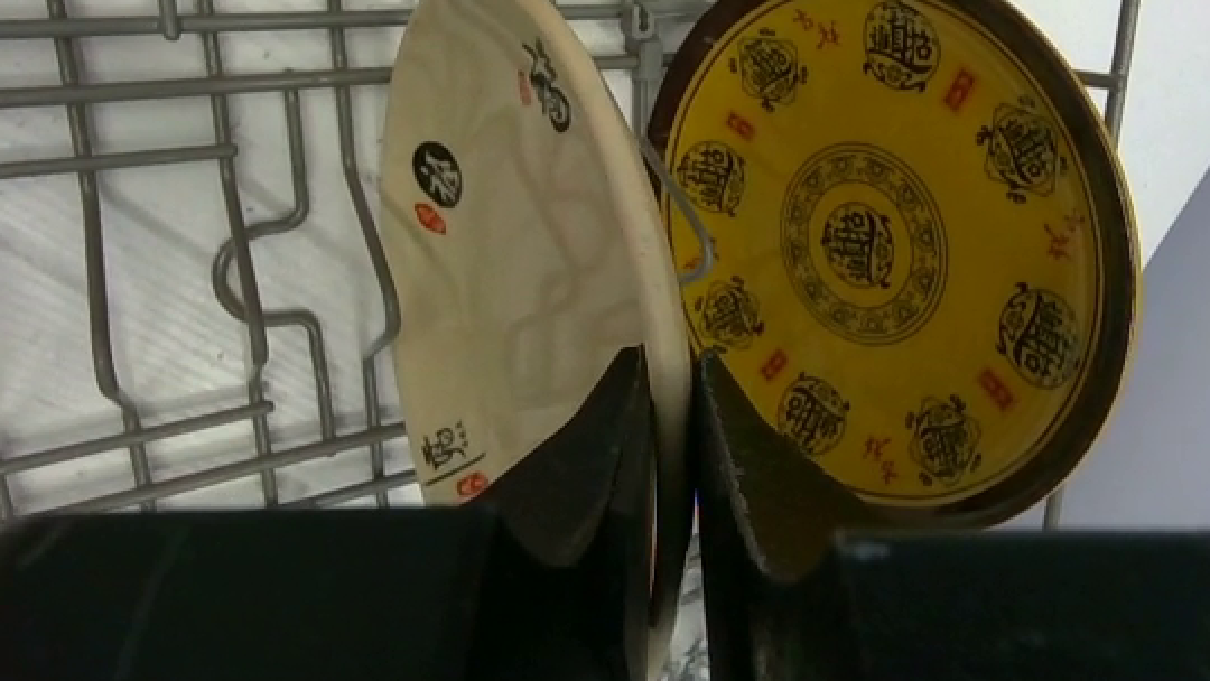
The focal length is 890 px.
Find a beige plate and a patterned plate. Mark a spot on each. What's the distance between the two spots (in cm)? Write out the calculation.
Beige plate: pixel (527, 249), depth: about 19.8 cm
Patterned plate: pixel (895, 164), depth: about 22.1 cm
Difference in the image plane: about 9.0 cm
Depth difference = 22.1 - 19.8 = 2.3 cm
Total distance = sqrt(difference in the image plane^2 + depth difference^2) = sqrt(9.0^2 + 2.3^2) = 9.3 cm
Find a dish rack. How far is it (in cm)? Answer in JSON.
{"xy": [287, 435], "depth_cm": 24.0}
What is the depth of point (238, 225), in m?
0.220
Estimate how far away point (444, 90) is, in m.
0.203
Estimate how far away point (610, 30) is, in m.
0.257
